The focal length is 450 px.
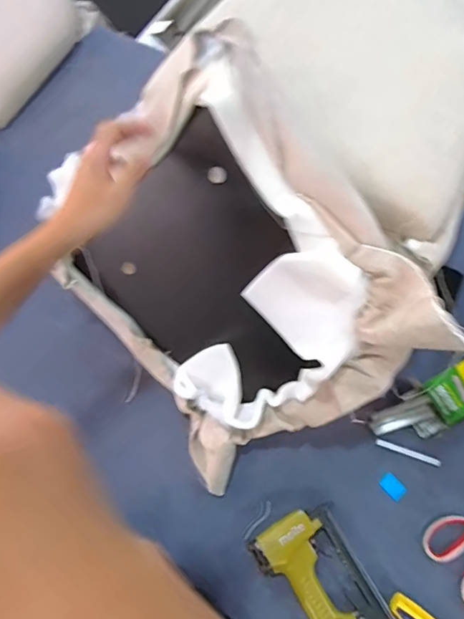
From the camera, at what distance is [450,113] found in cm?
59.2

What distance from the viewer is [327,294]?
0.551 m

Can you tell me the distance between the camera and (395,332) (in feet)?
1.665

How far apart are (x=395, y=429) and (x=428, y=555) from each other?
183 millimetres

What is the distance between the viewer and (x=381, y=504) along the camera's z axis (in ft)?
2.324

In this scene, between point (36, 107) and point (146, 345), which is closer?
point (146, 345)

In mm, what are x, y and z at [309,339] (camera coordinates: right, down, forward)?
(103, 40, 592)

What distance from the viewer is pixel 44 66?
42.42 inches

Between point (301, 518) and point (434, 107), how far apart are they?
0.615 metres

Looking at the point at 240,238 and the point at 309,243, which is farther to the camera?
the point at 240,238

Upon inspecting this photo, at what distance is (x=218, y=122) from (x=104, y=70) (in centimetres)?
81.2

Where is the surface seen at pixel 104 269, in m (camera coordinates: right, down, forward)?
(-0.198, -0.063, 0.722)

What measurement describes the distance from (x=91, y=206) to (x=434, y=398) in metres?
0.601

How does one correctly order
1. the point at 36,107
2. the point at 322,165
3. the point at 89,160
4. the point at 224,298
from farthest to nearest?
the point at 36,107
the point at 224,298
the point at 322,165
the point at 89,160

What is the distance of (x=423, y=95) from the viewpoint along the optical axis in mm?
591

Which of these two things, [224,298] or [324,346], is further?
[224,298]

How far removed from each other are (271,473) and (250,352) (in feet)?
0.683

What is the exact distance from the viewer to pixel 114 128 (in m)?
0.481

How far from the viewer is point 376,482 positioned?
0.721 metres

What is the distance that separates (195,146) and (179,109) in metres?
0.049

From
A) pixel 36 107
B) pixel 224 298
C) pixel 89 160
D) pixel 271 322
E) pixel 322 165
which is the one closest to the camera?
pixel 89 160

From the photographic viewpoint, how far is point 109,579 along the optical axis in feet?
0.648

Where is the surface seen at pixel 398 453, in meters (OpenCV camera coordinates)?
(0.274, 0.235, 0.739)
